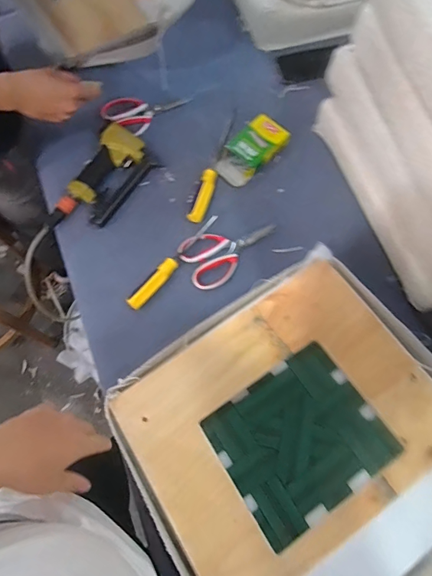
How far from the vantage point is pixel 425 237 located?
2.111ft

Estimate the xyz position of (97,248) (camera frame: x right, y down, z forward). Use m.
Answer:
(-0.231, -0.078, 0.779)

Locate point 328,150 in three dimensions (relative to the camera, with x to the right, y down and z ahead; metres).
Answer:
(0.242, -0.297, 0.863)

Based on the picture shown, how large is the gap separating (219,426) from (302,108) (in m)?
0.717

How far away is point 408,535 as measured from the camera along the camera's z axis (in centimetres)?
54.4

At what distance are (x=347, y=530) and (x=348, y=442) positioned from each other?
115mm

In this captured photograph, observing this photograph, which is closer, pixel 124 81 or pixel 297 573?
pixel 297 573

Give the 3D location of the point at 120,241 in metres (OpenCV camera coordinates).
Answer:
(-0.187, -0.092, 0.787)

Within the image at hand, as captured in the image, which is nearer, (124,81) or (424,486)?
(424,486)

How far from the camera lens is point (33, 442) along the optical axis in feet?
1.471

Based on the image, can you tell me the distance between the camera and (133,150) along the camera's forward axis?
83.4 centimetres

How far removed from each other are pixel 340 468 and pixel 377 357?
0.587ft

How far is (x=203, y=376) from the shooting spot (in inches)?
24.51

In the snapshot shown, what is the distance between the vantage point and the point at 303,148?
0.867m

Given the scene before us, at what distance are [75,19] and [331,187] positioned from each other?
644 mm

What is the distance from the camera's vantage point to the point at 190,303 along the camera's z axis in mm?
755

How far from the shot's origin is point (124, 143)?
32.80 inches

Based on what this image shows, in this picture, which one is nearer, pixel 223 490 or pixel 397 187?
pixel 223 490

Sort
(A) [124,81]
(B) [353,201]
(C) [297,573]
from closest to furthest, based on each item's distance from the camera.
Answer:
(C) [297,573]
(B) [353,201]
(A) [124,81]

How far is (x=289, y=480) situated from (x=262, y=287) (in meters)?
0.299

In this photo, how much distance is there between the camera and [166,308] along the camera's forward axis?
29.60 inches

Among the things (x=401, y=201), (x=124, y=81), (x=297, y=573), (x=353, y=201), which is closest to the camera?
(x=297, y=573)

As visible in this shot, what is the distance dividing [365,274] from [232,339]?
0.292m
